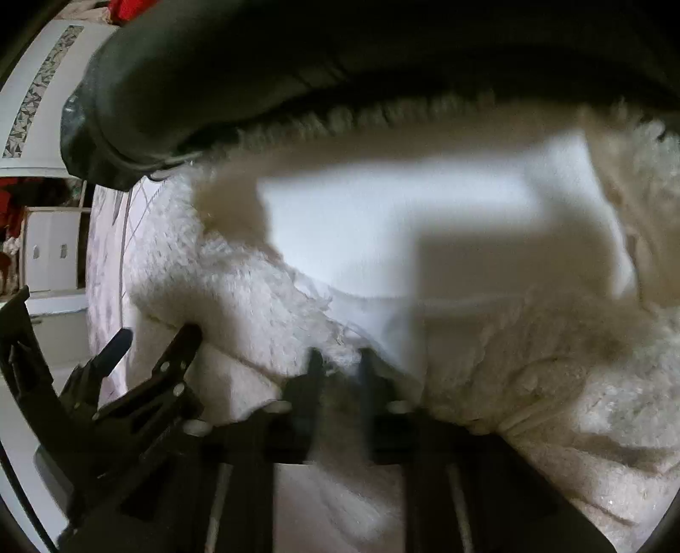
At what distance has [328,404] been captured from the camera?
0.095 metres

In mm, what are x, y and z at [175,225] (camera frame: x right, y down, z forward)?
(-101, -39, 132)

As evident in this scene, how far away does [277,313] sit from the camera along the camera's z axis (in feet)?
0.329

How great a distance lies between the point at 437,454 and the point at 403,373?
0.122 feet

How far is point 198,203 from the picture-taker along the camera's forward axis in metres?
0.127

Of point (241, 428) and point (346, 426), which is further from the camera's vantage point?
point (346, 426)

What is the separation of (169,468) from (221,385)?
73mm

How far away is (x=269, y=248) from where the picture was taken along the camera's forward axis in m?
0.107

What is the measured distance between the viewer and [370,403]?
0.072m

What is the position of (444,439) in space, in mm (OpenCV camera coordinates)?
(27, 40, 57)

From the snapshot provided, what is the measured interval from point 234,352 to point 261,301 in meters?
0.031

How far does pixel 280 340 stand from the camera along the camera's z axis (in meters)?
0.101

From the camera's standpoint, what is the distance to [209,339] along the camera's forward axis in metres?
0.121

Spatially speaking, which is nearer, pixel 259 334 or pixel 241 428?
pixel 241 428

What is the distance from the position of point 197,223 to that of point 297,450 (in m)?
0.121

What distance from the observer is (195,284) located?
0.122m

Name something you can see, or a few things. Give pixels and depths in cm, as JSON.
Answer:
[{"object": "white sweater", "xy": [264, 298], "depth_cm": 10.2}]

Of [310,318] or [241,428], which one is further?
[310,318]
